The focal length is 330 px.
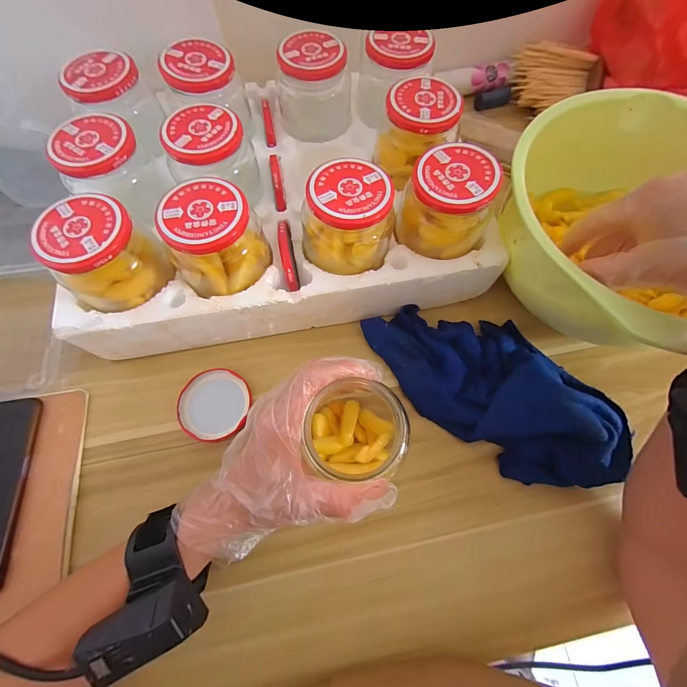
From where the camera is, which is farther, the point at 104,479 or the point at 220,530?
the point at 104,479

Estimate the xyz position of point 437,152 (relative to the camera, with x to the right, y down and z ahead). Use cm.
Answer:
(8.0, -16.2, 28.0)

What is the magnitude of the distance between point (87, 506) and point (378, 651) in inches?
11.17

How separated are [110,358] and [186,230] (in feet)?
0.602

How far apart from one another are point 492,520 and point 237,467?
0.760ft

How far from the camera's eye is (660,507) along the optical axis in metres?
0.240

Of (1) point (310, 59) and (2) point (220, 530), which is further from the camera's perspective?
(1) point (310, 59)

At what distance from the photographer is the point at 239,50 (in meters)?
0.382

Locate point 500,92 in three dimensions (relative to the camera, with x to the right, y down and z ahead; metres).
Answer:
(0.229, -0.364, 0.477)

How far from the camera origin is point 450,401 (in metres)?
0.320

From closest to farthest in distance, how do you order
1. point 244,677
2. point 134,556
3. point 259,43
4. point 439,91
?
1. point 134,556
2. point 244,677
3. point 439,91
4. point 259,43

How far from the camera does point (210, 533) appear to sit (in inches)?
9.21

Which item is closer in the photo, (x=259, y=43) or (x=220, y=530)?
(x=220, y=530)

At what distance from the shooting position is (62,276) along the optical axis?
26.4 cm

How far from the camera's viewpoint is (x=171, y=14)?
0.357 meters

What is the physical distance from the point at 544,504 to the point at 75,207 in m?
0.473

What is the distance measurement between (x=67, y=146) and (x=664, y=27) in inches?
25.53

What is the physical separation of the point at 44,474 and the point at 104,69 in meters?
0.389

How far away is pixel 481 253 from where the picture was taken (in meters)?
0.313

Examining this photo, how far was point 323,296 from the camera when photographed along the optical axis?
11.92 inches

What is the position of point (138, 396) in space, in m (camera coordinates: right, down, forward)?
(-0.214, 0.056, 0.344)

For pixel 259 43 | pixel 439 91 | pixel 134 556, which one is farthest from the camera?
pixel 259 43

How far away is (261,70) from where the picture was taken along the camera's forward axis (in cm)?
40.6
